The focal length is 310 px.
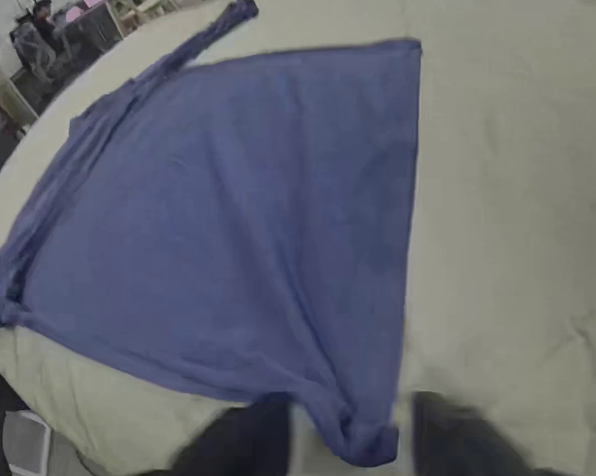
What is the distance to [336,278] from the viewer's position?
0.571 ft

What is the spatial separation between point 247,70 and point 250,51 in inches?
2.76

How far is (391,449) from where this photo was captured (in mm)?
121

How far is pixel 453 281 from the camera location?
15.5 centimetres

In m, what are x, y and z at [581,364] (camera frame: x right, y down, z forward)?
(0.145, 0.065, 0.107)

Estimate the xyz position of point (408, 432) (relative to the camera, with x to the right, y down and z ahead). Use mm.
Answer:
(49, 92, 123)

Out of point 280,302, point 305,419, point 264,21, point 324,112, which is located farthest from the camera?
point 264,21

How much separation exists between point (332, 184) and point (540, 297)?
150 millimetres

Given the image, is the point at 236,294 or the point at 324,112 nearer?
the point at 236,294

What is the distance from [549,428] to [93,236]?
1.265 feet

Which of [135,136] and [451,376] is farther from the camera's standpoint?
[135,136]

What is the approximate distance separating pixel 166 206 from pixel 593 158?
35.7 centimetres

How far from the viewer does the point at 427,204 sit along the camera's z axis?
0.186 m

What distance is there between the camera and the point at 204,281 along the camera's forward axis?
20.2 cm

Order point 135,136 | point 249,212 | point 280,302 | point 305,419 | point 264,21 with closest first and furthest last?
point 305,419 → point 280,302 → point 249,212 → point 135,136 → point 264,21

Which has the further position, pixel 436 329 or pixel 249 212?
pixel 249 212

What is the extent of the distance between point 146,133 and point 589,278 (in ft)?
1.477

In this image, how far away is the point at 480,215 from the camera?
171 mm

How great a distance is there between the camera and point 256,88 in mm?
330

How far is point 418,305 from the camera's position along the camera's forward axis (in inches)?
6.05

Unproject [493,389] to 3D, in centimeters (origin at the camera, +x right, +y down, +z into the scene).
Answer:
(9.3, 7.4, 11.9)

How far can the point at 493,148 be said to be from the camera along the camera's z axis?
0.197m

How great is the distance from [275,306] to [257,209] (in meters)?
0.073
